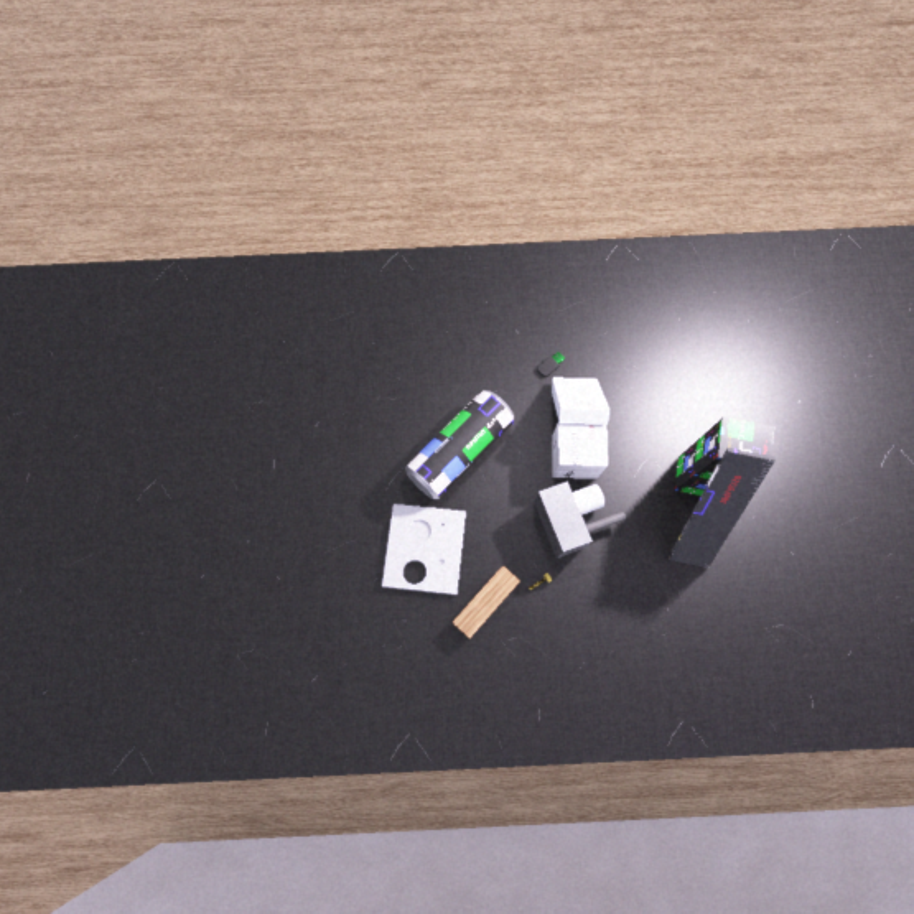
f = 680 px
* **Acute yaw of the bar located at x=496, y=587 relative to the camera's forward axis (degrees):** 43
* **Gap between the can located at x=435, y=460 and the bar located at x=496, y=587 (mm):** 103
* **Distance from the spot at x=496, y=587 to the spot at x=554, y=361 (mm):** 285
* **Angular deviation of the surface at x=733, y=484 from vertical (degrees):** 29
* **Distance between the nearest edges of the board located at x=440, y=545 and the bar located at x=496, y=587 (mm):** 18
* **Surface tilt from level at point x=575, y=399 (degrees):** 45
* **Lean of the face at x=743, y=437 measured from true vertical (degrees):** 90
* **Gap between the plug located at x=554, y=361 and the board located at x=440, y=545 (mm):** 195
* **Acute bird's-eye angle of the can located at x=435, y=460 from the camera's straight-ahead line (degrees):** 44
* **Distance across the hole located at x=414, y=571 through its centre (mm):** 28
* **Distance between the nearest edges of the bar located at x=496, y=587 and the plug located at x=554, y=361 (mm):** 239
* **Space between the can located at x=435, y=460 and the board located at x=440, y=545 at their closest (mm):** 11
